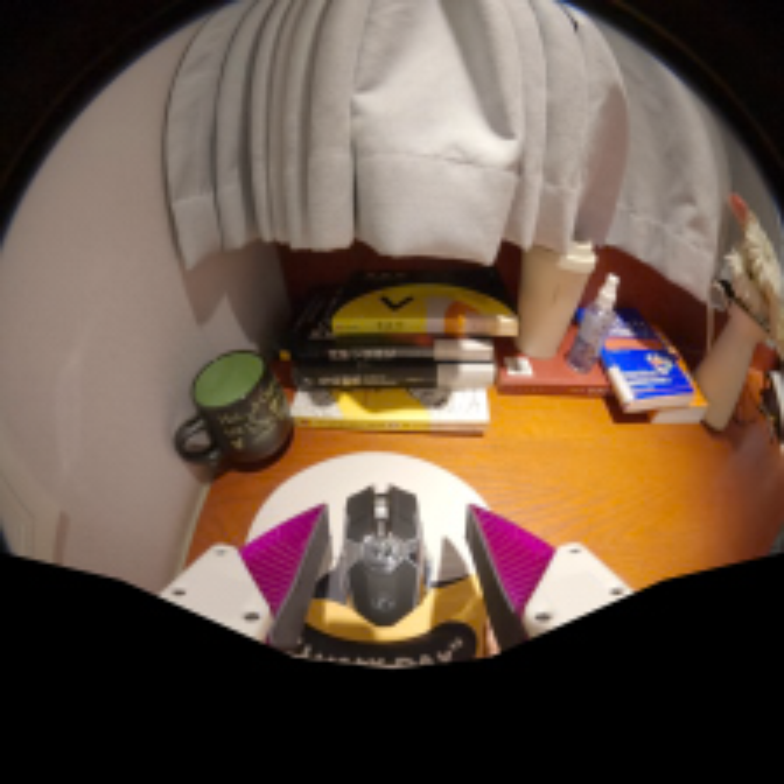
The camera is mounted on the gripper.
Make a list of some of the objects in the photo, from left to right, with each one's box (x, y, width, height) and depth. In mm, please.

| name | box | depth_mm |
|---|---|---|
| black mug | [175, 350, 119, 119] | 243 |
| book | [280, 287, 214, 73] | 342 |
| book | [290, 388, 200, 46] | 314 |
| book | [290, 360, 207, 28] | 331 |
| book | [329, 266, 189, 70] | 347 |
| book | [497, 326, 115, 70] | 354 |
| white tumbler | [514, 242, 81, 115] | 291 |
| clear spray bottle | [567, 273, 53, 101] | 292 |
| book | [598, 308, 98, 105] | 313 |

